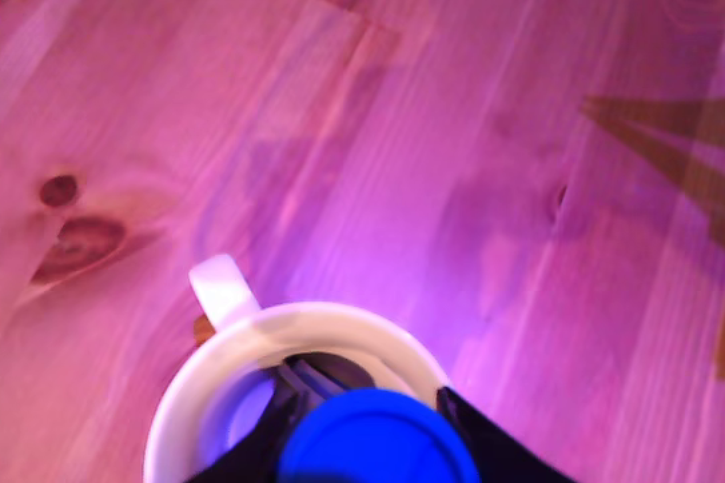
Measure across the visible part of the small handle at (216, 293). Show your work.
Actual size: about 1.4 cm
Edges: (199, 302), (243, 280)
Size in pixels = sqrt((243 - 199)^2 + (302 - 280)^2) = 49 px
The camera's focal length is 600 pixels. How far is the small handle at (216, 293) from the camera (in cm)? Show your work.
Distance from the camera = focal length * actual size / size in pixels = 600 * 1.4 / 49 = 17.1 cm
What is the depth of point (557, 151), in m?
0.27
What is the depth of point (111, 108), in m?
0.26
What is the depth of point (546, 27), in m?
0.28
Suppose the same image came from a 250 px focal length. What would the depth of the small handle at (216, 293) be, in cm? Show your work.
Distance from the camera = focal length * actual size / size in pixels = 250 * 1.4 / 49 = 7.1 cm
